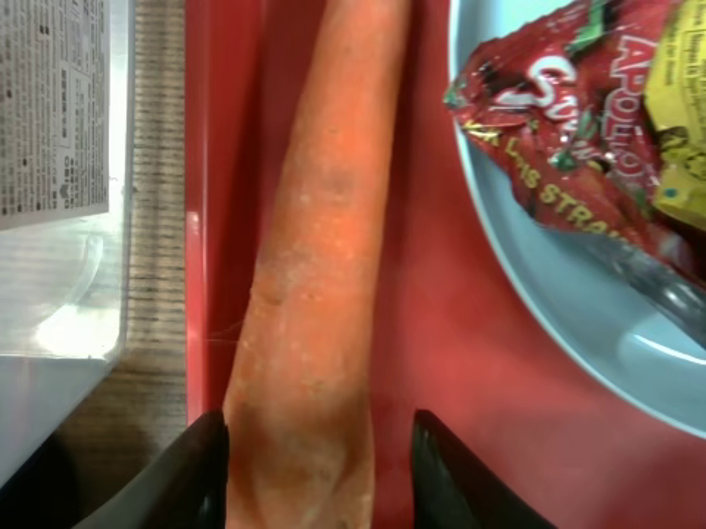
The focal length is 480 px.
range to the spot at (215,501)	0.082 m
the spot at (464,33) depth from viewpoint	0.098 m
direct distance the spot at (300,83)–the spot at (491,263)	0.067 m
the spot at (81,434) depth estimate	0.129 m
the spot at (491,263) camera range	0.128 m
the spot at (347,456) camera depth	0.093 m
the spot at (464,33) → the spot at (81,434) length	0.140 m
